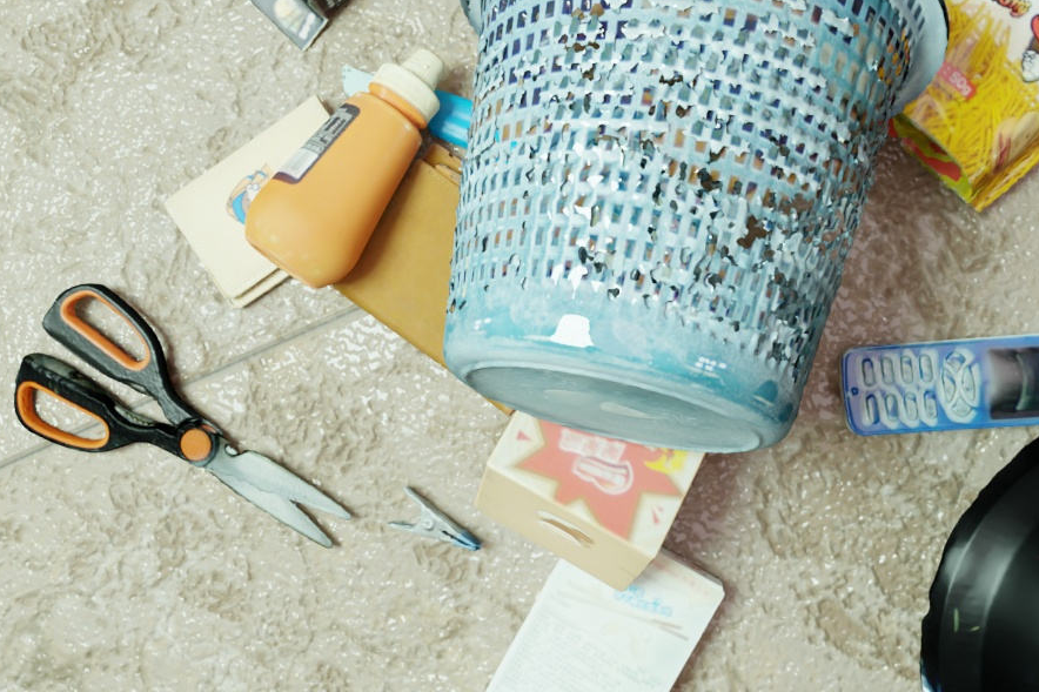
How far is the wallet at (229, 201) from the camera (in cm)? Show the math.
Opposite edges: (175, 224), (330, 114)
Real size ≈ 11.4 cm
Size in pixels = √((330 − 175)² + (224 − 114)²) = 190 px
Focal length ≈ 1080 px
Distance from the camera = focal length × real size / size in pixels = 1080 × 11.4 / 190 = 64.8 cm
